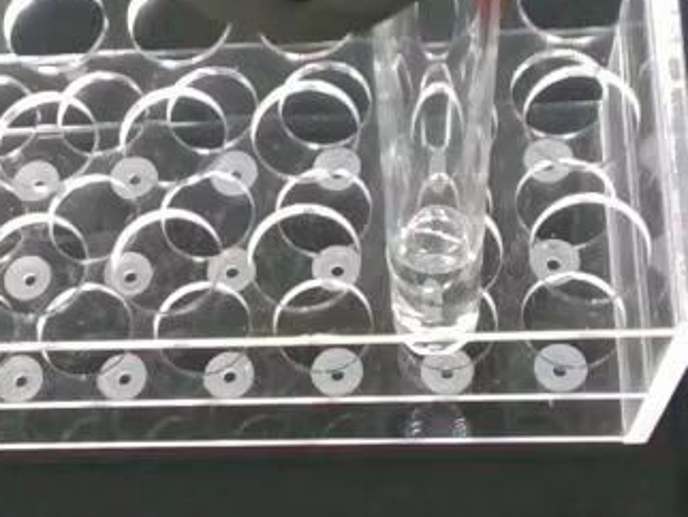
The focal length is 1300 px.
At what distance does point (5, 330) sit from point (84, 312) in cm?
1.8

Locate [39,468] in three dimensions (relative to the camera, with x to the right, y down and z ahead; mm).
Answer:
(-67, 47, 285)

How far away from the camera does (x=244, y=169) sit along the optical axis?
302 millimetres

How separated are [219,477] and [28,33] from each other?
123 millimetres

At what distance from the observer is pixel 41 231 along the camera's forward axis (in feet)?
0.984

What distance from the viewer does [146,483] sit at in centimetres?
28.2

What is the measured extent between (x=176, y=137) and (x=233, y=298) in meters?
0.043

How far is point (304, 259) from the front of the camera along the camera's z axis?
29.2cm

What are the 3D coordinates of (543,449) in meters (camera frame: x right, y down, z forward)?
(0.042, 0.041, 0.278)

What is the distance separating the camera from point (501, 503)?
0.275 metres

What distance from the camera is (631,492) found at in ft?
0.899

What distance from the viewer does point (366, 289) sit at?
28.7 centimetres

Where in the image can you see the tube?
[434, 148]

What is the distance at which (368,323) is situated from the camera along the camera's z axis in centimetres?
28.4

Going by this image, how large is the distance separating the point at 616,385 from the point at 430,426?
0.040m
